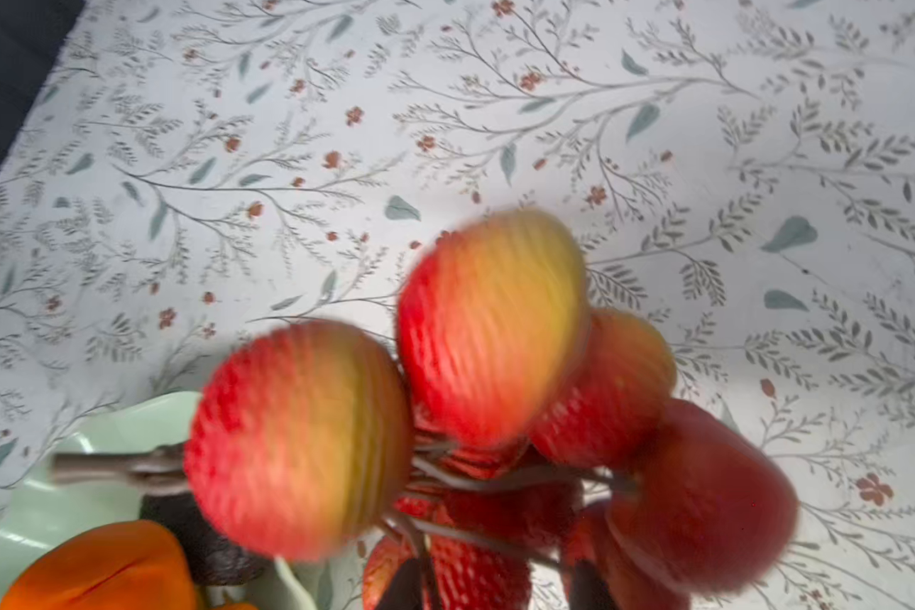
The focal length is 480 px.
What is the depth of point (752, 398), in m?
0.263
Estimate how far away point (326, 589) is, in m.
0.290
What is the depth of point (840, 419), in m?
0.250
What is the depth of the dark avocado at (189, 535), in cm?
28.5
